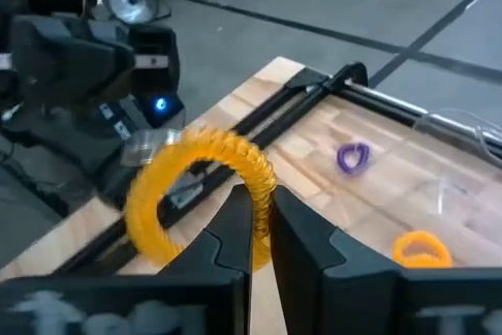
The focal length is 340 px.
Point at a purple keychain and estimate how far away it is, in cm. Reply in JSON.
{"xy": [361, 149], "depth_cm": 49.5}
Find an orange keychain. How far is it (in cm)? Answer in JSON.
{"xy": [419, 240], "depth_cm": 37.6}
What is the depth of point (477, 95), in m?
1.578
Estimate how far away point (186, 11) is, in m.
3.676
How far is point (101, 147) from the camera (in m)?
0.444
